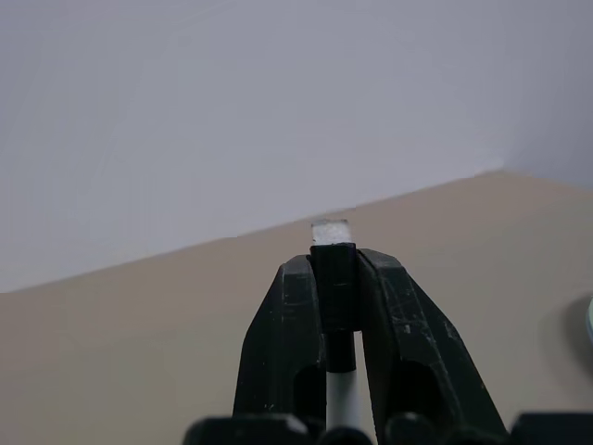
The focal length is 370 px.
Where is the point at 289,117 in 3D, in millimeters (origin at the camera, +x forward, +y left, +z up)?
(590, 11, 173)

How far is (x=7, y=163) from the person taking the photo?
488 mm

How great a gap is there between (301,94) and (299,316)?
56.1cm

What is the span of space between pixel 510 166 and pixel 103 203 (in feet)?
2.612

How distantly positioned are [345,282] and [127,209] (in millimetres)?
540

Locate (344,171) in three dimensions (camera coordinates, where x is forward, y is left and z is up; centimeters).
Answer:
(65.6, -8.5, 9.5)

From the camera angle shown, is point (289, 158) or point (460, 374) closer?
point (460, 374)

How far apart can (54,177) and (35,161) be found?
3.0 centimetres

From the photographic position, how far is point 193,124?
54.9cm

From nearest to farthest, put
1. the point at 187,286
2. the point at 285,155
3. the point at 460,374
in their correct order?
the point at 460,374 → the point at 187,286 → the point at 285,155

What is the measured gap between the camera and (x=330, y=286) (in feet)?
0.305

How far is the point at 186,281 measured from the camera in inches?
18.43

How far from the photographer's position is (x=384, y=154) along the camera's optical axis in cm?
67.1

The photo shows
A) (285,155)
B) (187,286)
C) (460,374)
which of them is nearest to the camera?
(460,374)

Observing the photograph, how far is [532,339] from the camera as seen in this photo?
12.36 inches

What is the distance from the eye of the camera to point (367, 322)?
0.083 meters

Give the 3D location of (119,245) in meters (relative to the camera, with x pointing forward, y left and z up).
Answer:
(0.571, 0.278, -0.033)

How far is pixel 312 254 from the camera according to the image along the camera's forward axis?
0.094 metres

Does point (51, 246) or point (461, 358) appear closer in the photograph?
point (461, 358)

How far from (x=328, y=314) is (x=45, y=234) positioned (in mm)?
582

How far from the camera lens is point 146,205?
56.5cm

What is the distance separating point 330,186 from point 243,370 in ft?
1.986
